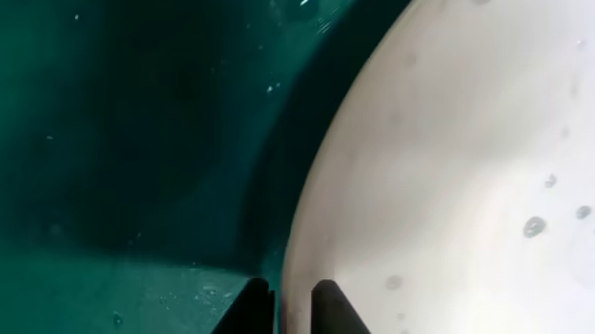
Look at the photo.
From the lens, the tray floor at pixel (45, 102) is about 0.09 m away.
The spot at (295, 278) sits 0.10 m from the camera.
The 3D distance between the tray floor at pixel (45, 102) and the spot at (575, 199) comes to 0.12 m.
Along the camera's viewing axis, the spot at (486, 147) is 0.10 m out.
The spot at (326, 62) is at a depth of 0.09 m.
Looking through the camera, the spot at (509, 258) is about 0.11 m away.
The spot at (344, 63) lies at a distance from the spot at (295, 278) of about 0.05 m.
